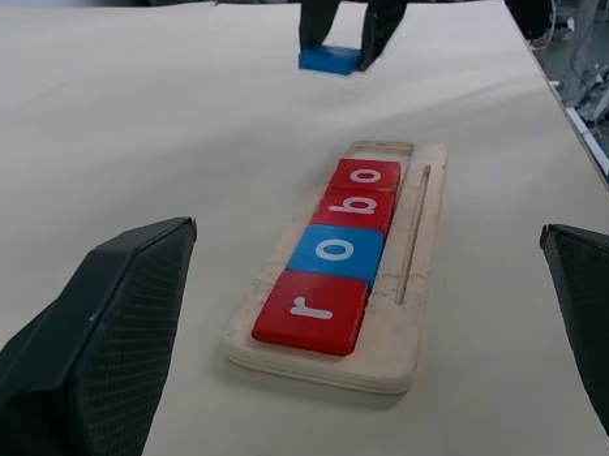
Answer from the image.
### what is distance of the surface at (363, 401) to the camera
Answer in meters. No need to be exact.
0.15m

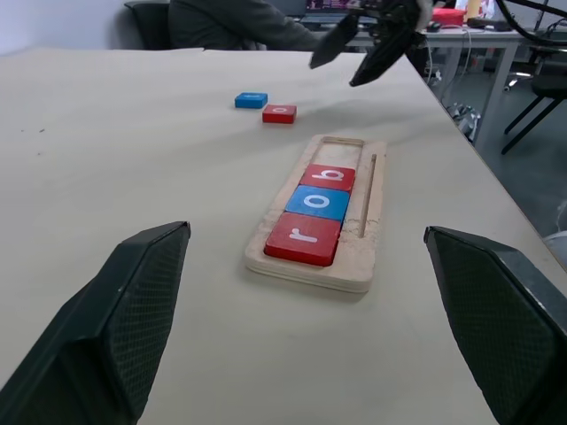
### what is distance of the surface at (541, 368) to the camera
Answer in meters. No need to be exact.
0.06m

